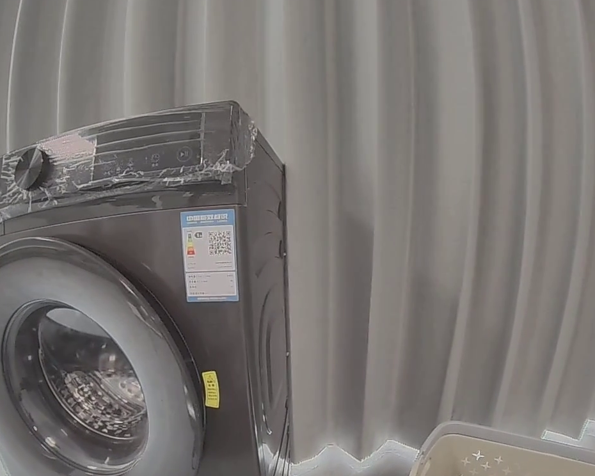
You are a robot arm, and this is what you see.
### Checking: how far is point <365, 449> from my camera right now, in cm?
about 83.0 cm

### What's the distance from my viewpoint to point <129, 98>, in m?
about 0.852 m

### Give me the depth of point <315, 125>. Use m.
about 0.836 m

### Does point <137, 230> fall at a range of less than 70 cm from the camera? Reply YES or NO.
YES

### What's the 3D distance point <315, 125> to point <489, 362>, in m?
about 0.800 m

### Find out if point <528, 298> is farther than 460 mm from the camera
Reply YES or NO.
YES

